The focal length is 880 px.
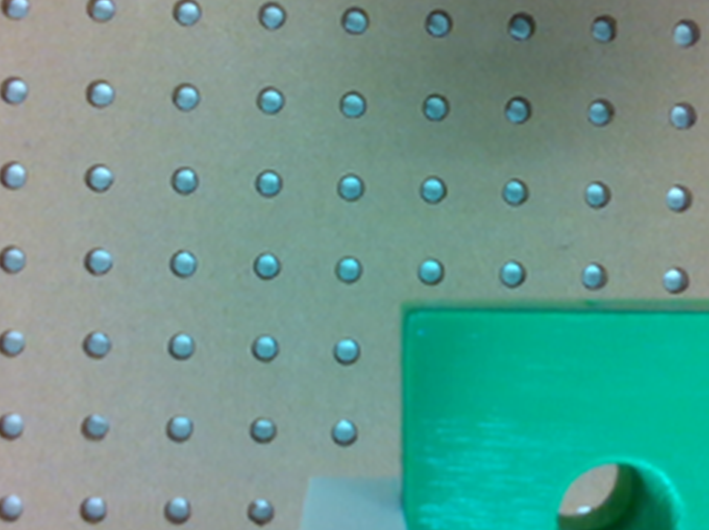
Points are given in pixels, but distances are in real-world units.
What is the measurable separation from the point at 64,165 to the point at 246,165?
54 millimetres

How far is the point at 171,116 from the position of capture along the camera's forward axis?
269 mm

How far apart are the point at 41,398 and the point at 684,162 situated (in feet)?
0.685

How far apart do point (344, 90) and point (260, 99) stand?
0.026 metres

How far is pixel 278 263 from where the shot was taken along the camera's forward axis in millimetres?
272

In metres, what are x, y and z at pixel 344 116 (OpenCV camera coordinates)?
(-0.003, -0.045, 0.269)

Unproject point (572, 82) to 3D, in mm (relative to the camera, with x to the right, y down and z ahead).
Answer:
(67, -56, 269)

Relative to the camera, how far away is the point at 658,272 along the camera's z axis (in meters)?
0.272

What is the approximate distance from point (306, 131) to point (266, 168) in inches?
0.66

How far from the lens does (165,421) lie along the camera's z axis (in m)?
0.274

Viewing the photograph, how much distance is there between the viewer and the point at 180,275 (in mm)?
272

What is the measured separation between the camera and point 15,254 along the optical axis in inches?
10.66

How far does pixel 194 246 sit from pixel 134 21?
6.9cm

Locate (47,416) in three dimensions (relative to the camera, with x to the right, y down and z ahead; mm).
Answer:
(-93, 46, 273)

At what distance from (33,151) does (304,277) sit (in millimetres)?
89

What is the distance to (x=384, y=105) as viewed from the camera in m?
0.269

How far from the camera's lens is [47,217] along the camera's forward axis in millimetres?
270

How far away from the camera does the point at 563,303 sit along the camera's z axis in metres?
0.264
